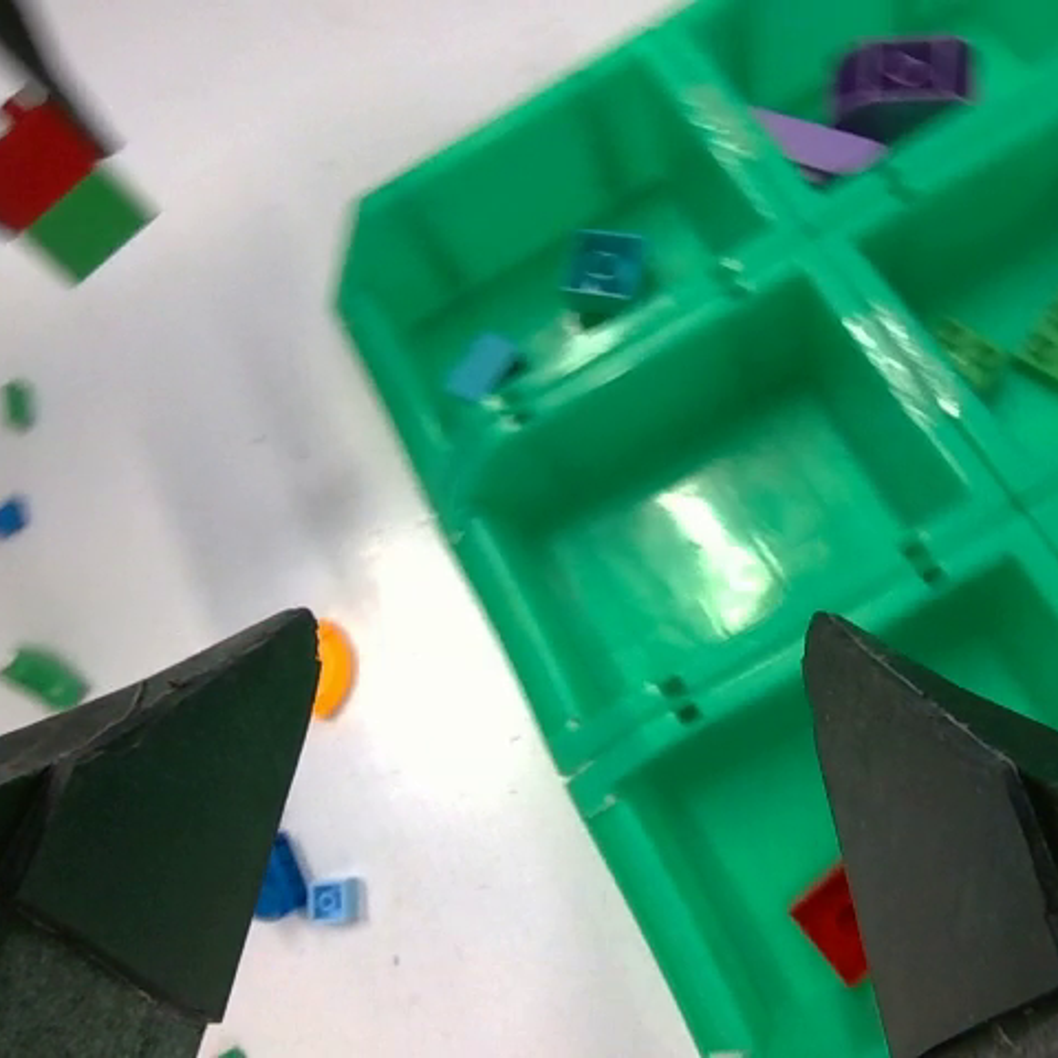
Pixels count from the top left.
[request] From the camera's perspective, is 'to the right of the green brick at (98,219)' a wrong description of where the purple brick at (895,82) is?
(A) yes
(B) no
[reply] (B)
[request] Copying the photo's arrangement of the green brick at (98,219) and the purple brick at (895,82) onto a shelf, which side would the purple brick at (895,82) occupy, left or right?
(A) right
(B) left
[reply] (A)
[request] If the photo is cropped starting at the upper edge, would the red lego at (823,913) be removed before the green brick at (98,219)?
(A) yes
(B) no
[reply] (B)
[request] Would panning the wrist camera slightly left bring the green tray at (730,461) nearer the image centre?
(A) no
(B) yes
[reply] (A)
